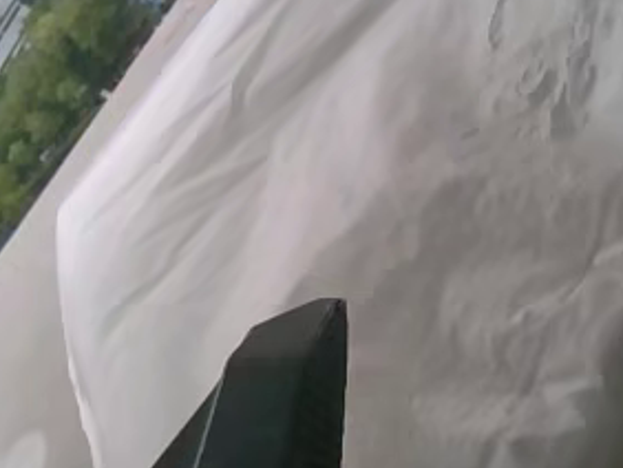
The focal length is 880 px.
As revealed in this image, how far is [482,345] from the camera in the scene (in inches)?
4.67

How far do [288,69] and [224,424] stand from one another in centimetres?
19.8

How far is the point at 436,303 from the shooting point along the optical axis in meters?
0.138

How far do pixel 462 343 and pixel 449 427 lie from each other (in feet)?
0.053

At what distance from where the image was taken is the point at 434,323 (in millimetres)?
134

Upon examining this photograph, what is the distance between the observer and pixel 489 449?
0.333ft

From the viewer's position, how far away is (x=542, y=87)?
15.1 centimetres

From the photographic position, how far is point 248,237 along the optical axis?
21.6cm

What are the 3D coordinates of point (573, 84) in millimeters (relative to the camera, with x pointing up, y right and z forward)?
(25, 44, 143)

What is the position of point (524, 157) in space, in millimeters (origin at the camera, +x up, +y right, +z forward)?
(13, 35, 142)

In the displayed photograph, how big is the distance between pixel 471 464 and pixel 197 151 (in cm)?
19.1

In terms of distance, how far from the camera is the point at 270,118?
250 mm

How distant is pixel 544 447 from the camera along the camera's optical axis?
9.6cm

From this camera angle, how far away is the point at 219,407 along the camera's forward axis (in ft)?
0.245

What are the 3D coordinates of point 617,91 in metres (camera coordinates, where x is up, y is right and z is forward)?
(0.022, 0.048, 0.132)
